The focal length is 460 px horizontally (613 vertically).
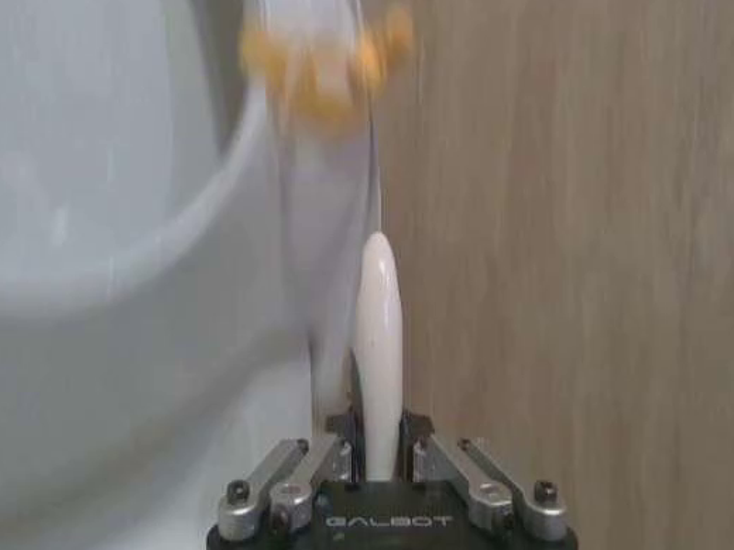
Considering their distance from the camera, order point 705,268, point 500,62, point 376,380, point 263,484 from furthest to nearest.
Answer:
point 500,62
point 705,268
point 376,380
point 263,484

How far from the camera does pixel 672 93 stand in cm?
42.1

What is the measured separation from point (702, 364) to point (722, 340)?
0.87 inches

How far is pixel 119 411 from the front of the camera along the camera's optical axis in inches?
7.32

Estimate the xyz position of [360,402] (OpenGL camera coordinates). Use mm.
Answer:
(-4, -39, -187)

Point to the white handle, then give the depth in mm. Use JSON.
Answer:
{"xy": [380, 349], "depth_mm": 188}

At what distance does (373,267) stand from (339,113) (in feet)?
0.29

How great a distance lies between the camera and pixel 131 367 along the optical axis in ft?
0.61

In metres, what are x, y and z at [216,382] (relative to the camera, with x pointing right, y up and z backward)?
(-0.076, -0.041, -0.227)

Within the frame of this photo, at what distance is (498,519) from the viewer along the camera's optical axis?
12.4 centimetres

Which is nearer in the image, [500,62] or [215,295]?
[215,295]

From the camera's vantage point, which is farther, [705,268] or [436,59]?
[436,59]

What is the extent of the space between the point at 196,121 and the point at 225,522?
20.1cm

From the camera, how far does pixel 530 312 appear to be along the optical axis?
1.645 feet

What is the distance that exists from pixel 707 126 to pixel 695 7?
0.259 feet

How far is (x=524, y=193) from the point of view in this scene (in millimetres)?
501

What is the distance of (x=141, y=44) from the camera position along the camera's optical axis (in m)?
0.25

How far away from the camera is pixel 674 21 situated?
0.42 metres
